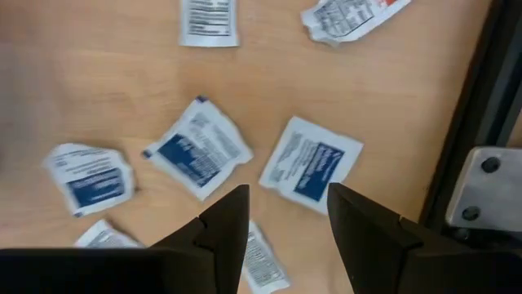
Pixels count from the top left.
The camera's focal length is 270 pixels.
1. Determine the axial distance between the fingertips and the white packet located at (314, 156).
about 2.3 in
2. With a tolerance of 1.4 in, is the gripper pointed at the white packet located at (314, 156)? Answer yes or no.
yes
